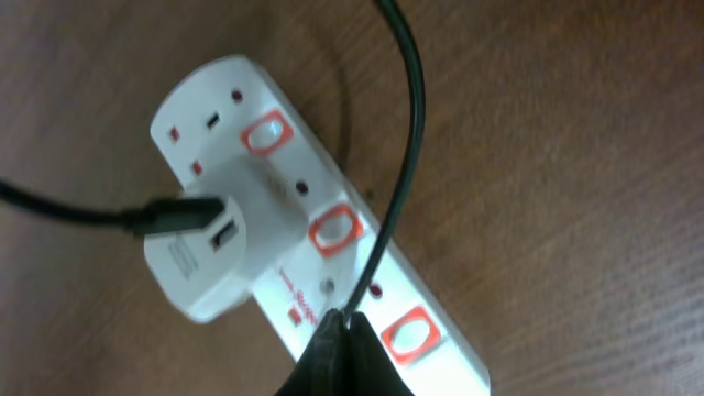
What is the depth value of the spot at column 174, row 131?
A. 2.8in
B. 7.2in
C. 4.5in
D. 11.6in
B
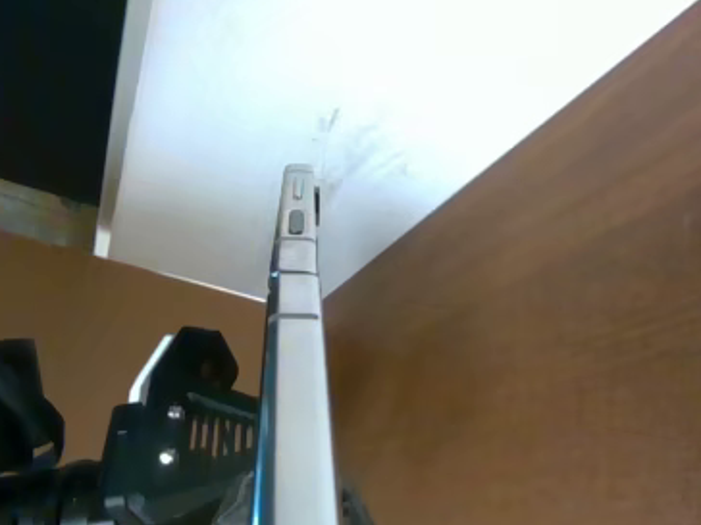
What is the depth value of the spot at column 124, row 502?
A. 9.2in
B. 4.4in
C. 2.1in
A
